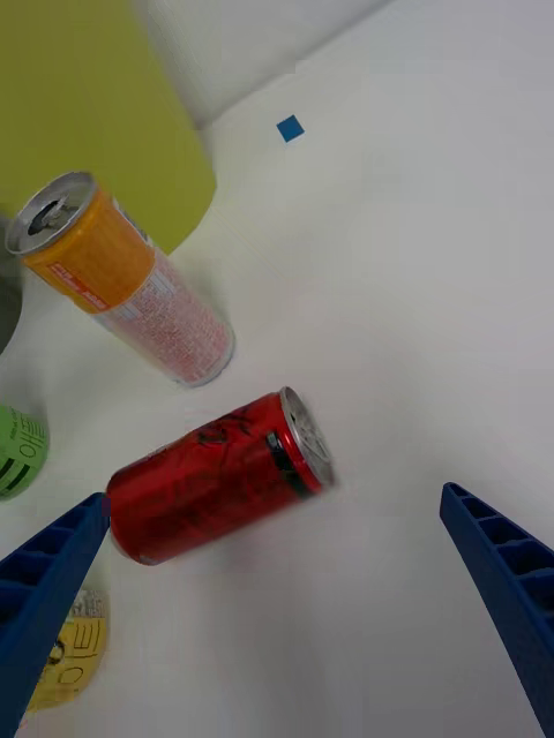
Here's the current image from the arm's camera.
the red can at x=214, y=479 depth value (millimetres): 195
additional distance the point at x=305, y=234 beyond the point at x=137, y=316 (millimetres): 93
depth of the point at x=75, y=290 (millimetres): 212
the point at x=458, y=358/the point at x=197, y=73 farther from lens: point at x=197, y=73
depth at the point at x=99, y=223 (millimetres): 201
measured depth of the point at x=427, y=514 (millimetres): 203
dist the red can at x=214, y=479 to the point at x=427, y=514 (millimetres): 97
